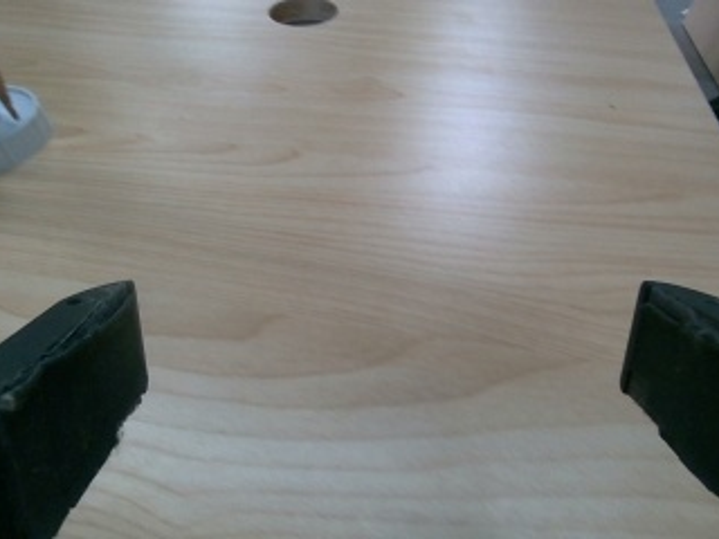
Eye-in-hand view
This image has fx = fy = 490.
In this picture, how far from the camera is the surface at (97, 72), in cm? It's 29.0cm away.
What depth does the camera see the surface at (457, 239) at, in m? Looks like 0.208m.
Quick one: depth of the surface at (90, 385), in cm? I'd say 7.0cm.
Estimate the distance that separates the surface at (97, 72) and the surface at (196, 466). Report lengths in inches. About 10.0in.
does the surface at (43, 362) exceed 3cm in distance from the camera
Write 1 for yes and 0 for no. 1
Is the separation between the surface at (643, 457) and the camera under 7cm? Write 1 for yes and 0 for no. 0
